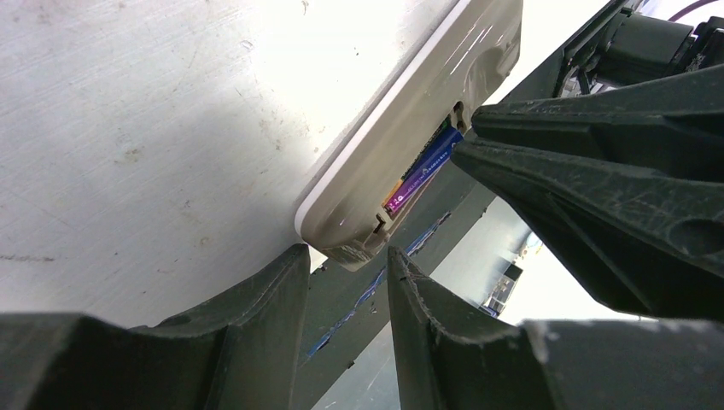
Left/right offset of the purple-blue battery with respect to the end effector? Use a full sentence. The side-to-side move that centers the gripper on the purple-blue battery is 0.035 m right.
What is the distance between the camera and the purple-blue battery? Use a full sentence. From the viewpoint of this photo, the purple-blue battery is 0.146 m away.
